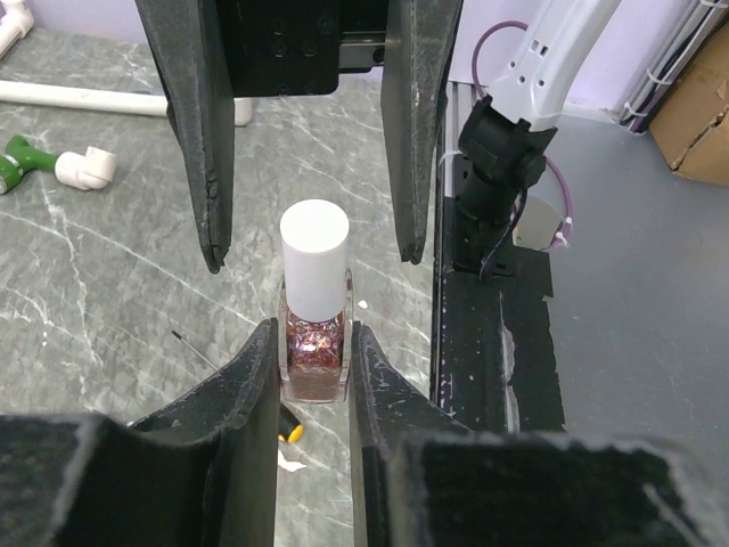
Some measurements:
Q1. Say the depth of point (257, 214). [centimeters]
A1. 57.2cm

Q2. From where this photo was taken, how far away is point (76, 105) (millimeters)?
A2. 635mm

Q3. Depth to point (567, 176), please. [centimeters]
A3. 68.0cm

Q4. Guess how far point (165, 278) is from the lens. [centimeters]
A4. 50.0cm

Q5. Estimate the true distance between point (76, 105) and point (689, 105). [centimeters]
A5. 83.7cm

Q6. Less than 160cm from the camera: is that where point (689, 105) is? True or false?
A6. true

